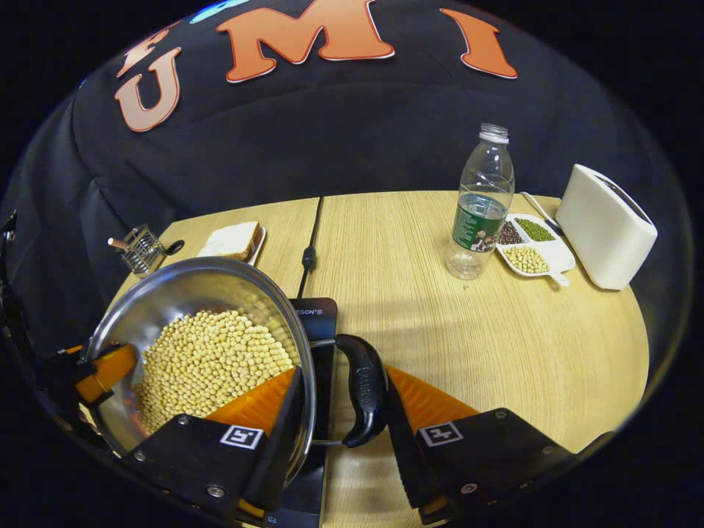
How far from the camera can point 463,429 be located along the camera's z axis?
0.198ft

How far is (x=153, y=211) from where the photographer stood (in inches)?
22.27

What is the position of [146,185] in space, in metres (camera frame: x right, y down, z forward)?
(-0.609, -0.299, 0.496)

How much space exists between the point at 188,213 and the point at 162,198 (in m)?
0.111

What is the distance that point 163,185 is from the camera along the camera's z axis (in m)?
0.524

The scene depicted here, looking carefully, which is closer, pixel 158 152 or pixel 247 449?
pixel 247 449

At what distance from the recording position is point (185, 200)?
0.588 m

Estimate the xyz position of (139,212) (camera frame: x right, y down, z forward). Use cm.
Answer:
(-68.0, -22.0, 54.3)

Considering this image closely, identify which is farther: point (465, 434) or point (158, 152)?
point (158, 152)

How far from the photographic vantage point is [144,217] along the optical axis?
1.851 feet

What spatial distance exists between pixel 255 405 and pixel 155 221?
0.821m

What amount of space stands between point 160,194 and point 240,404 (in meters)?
0.768

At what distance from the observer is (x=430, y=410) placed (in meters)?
0.083

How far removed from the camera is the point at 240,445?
0.168 feet

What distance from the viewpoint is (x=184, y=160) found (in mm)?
501

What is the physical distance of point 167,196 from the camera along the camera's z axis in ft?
1.822

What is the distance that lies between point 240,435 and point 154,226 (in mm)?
857

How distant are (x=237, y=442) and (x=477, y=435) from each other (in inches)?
3.32

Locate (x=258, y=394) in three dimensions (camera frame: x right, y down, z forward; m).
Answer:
(-0.045, 0.072, 0.096)

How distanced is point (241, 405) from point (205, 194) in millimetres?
710
